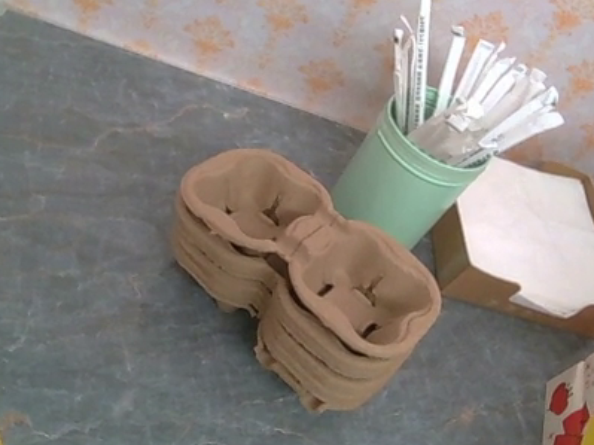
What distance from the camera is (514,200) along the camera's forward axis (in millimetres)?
687

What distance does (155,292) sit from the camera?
49.9 cm

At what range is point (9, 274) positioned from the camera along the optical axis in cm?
46.2

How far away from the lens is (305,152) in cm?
67.3

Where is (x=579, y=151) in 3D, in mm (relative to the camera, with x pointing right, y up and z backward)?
(369, 93, -770)

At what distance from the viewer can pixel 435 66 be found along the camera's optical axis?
0.69 meters

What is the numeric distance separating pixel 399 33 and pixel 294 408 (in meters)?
0.32

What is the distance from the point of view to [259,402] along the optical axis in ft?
1.56

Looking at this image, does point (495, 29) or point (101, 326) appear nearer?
point (101, 326)

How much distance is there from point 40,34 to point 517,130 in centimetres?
50.5

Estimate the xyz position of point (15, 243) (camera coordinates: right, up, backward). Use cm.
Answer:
(-23.4, -1.7, -47.9)

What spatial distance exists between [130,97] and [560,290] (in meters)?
0.50

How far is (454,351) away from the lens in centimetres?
57.8

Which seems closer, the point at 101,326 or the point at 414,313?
the point at 414,313

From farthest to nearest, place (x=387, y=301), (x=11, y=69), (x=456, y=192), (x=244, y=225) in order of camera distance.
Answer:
(x=11, y=69)
(x=456, y=192)
(x=244, y=225)
(x=387, y=301)

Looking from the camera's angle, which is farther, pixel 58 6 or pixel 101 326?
pixel 58 6

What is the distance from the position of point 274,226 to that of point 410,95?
0.560 feet

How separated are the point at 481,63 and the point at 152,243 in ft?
1.11

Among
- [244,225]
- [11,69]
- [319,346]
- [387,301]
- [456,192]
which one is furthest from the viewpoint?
[11,69]

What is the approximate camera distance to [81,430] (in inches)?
16.26

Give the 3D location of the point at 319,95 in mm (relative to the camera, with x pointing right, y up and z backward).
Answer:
(27, 157, -730)

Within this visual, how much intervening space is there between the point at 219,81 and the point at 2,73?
0.25 m

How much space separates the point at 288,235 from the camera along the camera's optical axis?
0.43 m
